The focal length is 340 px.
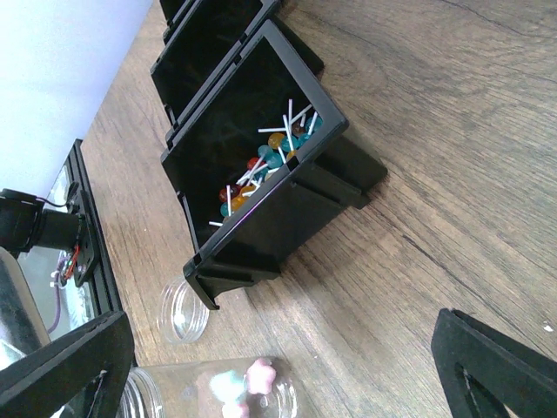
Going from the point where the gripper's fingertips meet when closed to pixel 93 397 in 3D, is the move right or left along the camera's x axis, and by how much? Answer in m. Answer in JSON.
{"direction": "left", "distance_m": 0.045}

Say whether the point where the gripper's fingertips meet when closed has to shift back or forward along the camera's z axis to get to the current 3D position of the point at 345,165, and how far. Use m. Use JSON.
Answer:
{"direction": "forward", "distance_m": 0.102}

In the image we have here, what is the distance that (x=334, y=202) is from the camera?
0.678ft

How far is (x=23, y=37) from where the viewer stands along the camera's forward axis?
63.5 centimetres

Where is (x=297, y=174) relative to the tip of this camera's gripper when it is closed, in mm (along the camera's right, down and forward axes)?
(9, -53, 84)

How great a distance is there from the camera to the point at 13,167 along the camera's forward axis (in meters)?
0.759

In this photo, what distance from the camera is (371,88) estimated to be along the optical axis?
257 mm

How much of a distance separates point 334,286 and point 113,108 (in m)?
0.602

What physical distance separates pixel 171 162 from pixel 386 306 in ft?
0.659

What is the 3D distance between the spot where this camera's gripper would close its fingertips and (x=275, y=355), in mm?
177

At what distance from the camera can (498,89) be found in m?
0.195

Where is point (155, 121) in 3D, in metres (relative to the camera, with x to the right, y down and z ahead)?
(-0.182, -0.131, 0.506)

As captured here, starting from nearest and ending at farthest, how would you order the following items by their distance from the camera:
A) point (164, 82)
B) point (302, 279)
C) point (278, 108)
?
point (302, 279) < point (278, 108) < point (164, 82)

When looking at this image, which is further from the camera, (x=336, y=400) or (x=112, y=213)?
(x=112, y=213)

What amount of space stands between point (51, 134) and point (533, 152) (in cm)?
87.6

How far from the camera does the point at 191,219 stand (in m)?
0.296

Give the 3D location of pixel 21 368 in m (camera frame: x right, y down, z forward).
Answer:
(-0.047, 0.029, 0.062)

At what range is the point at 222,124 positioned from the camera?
276mm

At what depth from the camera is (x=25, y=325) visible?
0.156m

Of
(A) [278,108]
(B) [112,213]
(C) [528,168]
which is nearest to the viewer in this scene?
(C) [528,168]

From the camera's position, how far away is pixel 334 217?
244 millimetres

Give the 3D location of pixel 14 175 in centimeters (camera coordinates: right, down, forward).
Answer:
(-60.2, -7.7, 77.1)

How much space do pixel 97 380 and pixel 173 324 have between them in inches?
11.35

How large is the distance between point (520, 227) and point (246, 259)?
161 millimetres

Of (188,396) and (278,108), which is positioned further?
(278,108)

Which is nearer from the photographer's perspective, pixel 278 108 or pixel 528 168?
pixel 528 168

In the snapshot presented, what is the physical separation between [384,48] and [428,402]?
9.42 inches
